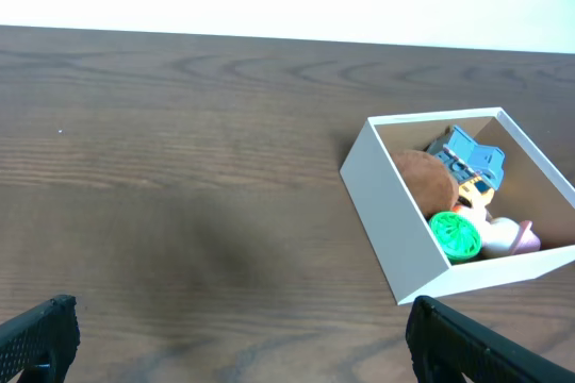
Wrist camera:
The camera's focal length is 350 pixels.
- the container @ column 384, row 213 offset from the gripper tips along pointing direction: 25.8 centimeters
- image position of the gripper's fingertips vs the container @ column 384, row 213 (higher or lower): lower
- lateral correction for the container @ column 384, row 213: right
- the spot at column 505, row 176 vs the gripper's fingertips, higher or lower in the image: higher
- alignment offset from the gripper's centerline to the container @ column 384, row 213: right by 16.1 centimeters and down by 11.5 centimeters
